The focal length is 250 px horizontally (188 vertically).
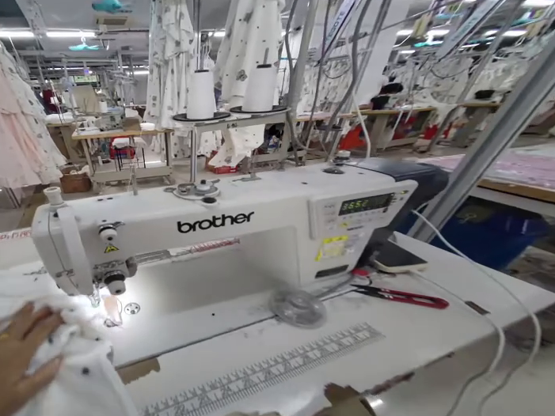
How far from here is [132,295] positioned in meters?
0.332

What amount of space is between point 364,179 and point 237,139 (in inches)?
30.03

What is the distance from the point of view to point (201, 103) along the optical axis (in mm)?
454

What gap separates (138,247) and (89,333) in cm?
17.4

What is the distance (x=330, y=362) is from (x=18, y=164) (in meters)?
2.013

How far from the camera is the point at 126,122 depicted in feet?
5.853

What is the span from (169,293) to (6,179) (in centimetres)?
189.6

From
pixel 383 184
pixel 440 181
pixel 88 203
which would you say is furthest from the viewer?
pixel 440 181

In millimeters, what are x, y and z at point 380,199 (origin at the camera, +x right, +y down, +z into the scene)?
(118, -15, 411)

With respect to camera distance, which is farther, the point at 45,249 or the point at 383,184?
the point at 383,184

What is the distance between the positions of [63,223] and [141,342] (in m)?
0.244

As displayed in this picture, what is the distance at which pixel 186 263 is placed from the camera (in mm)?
434

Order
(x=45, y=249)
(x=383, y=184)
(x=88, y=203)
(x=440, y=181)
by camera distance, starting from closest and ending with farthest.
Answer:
(x=45, y=249) < (x=88, y=203) < (x=383, y=184) < (x=440, y=181)

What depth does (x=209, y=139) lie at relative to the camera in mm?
2688

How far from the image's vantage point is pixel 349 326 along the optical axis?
39.9 centimetres

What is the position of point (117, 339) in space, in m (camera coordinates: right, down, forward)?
(-0.184, 0.221, 0.268)

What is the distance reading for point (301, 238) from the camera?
37.3cm

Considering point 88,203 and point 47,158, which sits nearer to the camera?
point 88,203

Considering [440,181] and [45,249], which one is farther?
[440,181]

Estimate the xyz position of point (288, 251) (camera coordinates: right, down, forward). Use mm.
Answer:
(12, 78, 388)

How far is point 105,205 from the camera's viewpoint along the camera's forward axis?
21.5cm

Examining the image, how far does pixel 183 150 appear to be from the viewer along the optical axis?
9.192 feet

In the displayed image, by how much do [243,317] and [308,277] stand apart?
13.6cm
